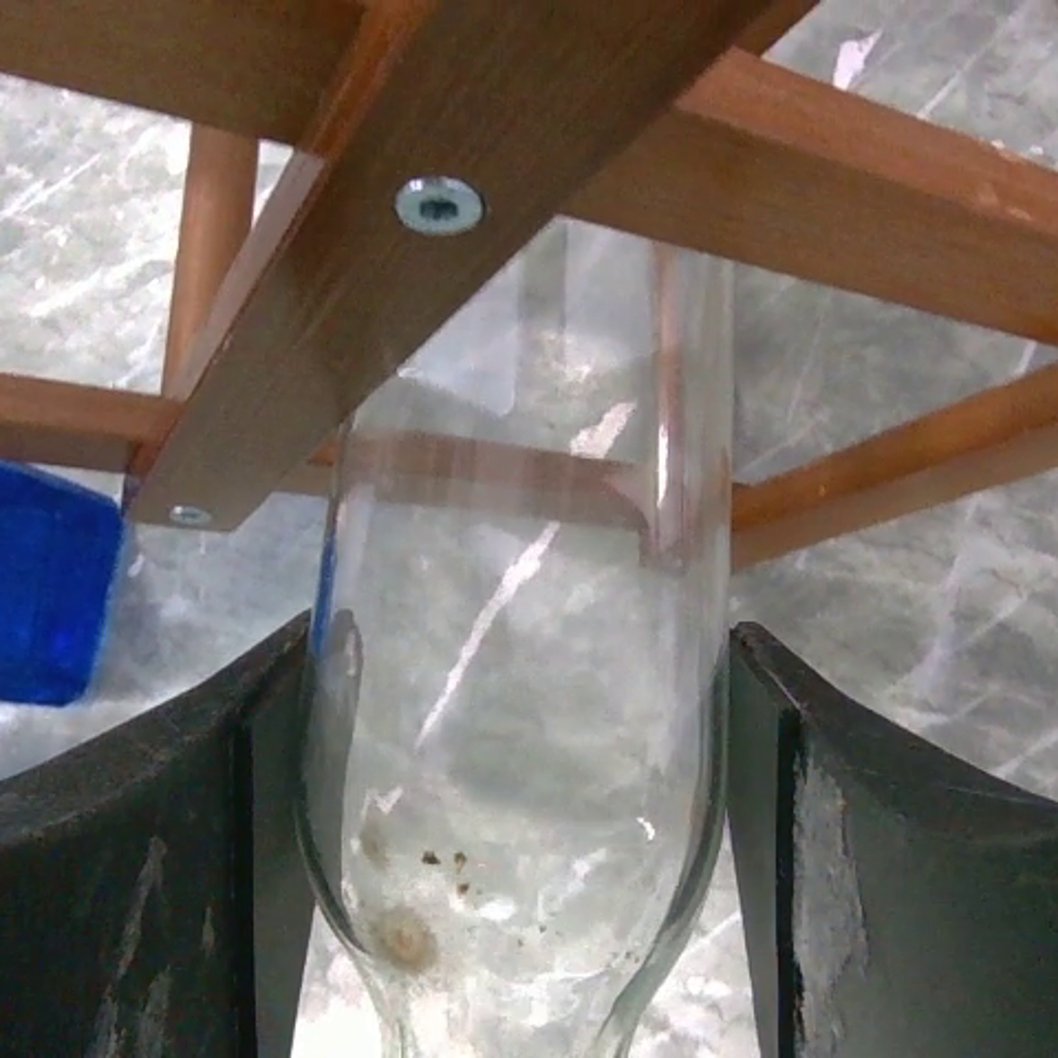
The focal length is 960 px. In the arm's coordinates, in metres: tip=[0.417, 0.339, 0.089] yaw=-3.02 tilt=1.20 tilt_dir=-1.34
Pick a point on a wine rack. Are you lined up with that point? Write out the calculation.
Wine rack: pixel (503, 89)
Where the gripper would land if it went straight down: (535, 644)
Gap right in the picture ≈ 0.027 m (measured in the arm's xy plane; from this camera angle, the point appears left of the landing spot)
Gap up in the picture ≈ 0.021 m
Picture right, in the arm's axes = (cos(yaw), sin(yaw)) = (cos(-3.02), sin(-3.02)) = (-0.993, -0.121)
Picture up, in the arm's axes = (-sin(yaw), cos(yaw)) = (0.121, -0.993)
Move = gap right × picture right + gap up × picture up = 0.027 × (-0.993, -0.121) + 0.021 × (0.121, -0.993) = (-0.024, -0.024) m
Goal = tip + move = (0.417, 0.339) + (-0.024, -0.024) = (0.393, 0.315) m
Length of the move = √((-0.024)² + (-0.024)²) = 0.034 m
Lined up (within 0.02 m)? 0.034 ≥ 0.02, so no
